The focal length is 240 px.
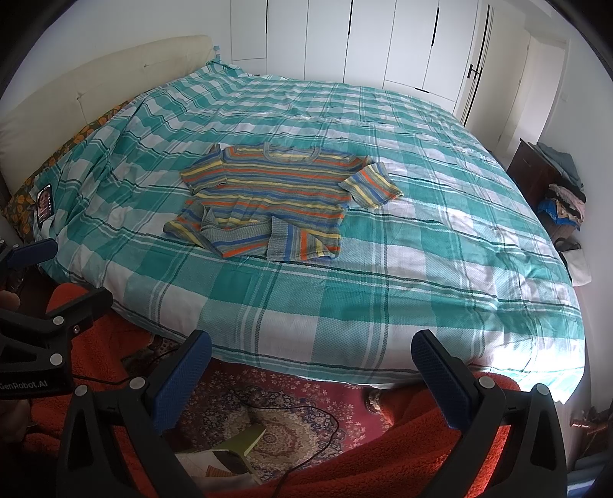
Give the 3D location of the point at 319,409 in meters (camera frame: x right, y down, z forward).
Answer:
(0.028, 0.456, 0.637)

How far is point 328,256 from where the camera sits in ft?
1.306

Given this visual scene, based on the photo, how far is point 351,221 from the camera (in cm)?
46.0

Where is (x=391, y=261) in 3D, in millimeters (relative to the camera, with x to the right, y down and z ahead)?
(144, -3, 401)

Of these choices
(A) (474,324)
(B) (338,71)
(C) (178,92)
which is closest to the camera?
(A) (474,324)

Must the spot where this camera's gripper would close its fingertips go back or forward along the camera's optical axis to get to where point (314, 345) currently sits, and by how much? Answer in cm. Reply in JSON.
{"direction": "forward", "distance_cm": 17.7}

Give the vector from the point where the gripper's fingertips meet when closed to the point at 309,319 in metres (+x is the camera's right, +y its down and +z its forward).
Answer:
(-0.002, 0.040, 0.190)

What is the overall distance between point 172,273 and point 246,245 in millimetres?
142

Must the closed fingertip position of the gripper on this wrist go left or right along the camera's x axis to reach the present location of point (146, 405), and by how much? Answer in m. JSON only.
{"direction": "left", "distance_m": 0.060}

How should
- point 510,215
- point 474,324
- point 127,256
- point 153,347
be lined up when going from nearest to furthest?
point 474,324 < point 127,256 < point 510,215 < point 153,347

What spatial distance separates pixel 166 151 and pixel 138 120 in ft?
0.752

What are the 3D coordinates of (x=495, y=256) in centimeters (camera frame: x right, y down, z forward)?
(43.5, -1.7, 42.9)

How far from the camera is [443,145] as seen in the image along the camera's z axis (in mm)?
756

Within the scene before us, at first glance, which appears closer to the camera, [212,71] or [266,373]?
[266,373]

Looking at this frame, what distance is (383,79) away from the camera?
1665mm

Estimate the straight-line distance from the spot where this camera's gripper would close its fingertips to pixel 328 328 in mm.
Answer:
191

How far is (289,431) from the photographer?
58.9 cm

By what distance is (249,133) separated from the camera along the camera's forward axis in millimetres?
717

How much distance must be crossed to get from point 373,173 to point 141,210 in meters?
0.592

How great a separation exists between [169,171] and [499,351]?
2.937 feet

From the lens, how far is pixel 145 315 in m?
0.326

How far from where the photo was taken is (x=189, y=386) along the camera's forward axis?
83mm

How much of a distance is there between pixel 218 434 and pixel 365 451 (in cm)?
60.0

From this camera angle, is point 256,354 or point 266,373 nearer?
point 256,354

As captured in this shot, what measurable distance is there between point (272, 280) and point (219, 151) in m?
0.450

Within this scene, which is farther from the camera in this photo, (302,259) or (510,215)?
(510,215)

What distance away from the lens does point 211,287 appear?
351 millimetres
